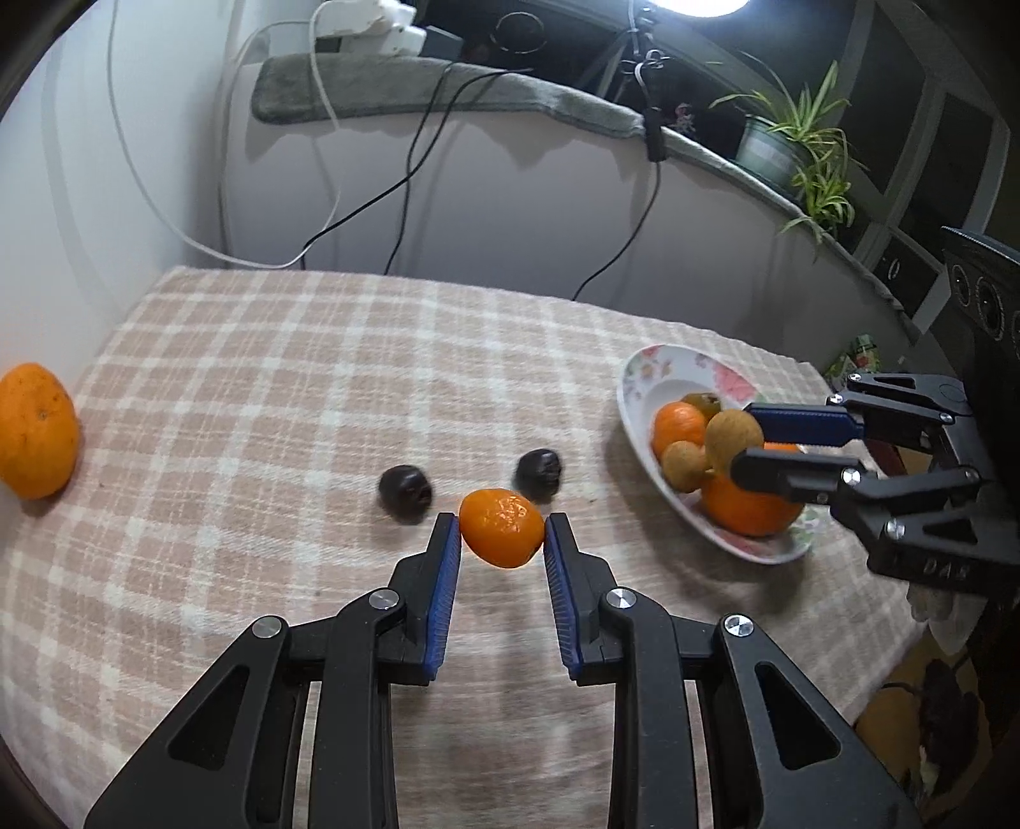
Operator: Pick the farther one: the small glossy orange mandarin at (501, 525) or the plate at (656, 375).
A: the small glossy orange mandarin
B: the plate
Robot: B
Operator: Check whether the small glossy orange mandarin at (501, 525) measures more than 4 cm from side to side.
A: Yes
B: No
Robot: B
Operator: Could a parallel gripper set to 1.2 cm close around the dark little fruit at (405, 490)?
A: Yes
B: No
Robot: B
Operator: Depth of the dark little fruit at (405, 490) from the viewer?
A: 8 cm
B: 34 cm
C: 16 cm
D: 4 cm
Robot: C
